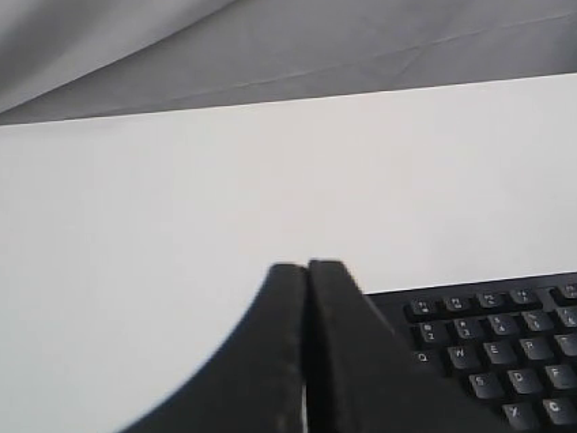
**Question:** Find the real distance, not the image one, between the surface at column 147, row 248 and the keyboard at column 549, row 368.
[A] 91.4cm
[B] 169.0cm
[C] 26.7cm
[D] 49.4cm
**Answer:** [C] 26.7cm

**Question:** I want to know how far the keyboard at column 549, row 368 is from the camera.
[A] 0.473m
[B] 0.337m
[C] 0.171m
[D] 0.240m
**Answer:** [B] 0.337m

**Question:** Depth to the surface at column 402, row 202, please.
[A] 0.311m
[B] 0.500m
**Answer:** [B] 0.500m

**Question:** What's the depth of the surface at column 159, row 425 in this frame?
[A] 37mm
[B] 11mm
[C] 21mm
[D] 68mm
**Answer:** [D] 68mm

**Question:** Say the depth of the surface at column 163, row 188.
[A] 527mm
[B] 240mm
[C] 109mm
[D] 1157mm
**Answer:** [A] 527mm

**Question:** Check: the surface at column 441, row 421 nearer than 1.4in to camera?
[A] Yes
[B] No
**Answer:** [B] No

